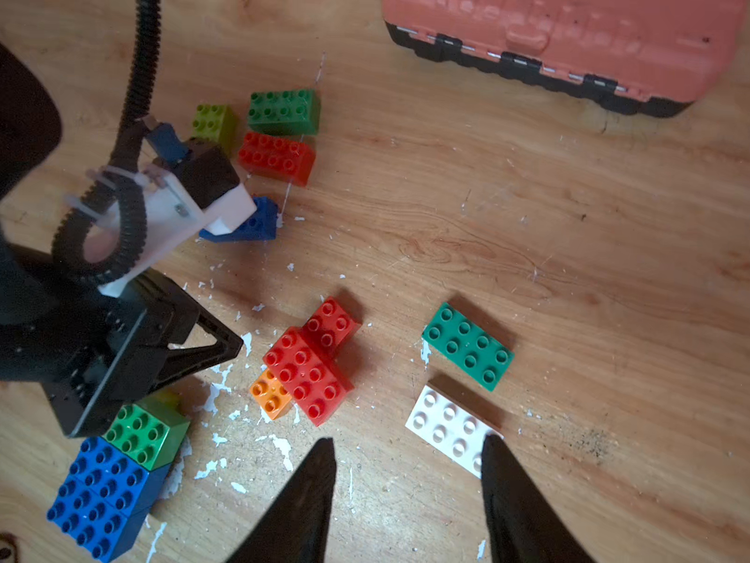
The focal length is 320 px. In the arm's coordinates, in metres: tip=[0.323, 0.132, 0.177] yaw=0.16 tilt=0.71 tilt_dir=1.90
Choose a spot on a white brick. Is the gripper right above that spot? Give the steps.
White brick: pixel (448, 428)
Spot straight below the gripper: (439, 396)
Gap right in the picture ≈ 0.007 m
Gap up in the picture ≈ -0.020 m
Picture right, in the arm's axes = (cos(yaw), sin(yaw)) = (cos(0.16), sin(0.16)) = (0.987, 0.159)
Picture up, in the arm's axes = (-sin(yaw), cos(yaw)) = (-0.159, 0.987)
Move = gap right * picture right + gap up * picture up = 0.007 * (0.987, 0.159) + (-0.020) * (-0.159, 0.987) = (0.010, -0.019) m
Goal = tip + move = (0.323, 0.132) + (0.010, -0.019) = (0.333, 0.113) m
Length of the move = sqrt(0.010^2 + (-0.019)^2) = 0.021 m
Lined up (within 0.02 m)? 0.021 >= 0.02, so no
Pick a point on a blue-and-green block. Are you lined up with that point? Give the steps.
Blue-and-green block: pixel (111, 481)
Spot straight below the gripper: (439, 396)
Gap right in the picture ≈ -0.246 m
Gap up in the picture ≈ -0.063 m
Picture right, in the arm's axes = (cos(yaw), sin(yaw)) = (cos(0.16), sin(0.16)) = (0.987, 0.159)
Picture up, in the arm's axes = (-sin(yaw), cos(yaw)) = (-0.159, 0.987)
Move = gap right * picture right + gap up * picture up = -0.246 * (0.987, 0.159) + (-0.063) * (-0.159, 0.987) = (-0.233, -0.101) m
Goal = tip + move = (0.323, 0.132) + (-0.233, -0.101) = (0.090, 0.031) m
Length of the move = sqrt((-0.233)^2 + (-0.101)^2) = 0.254 m
Lined up (within 0.02 m)? 0.254 >= 0.02, so no
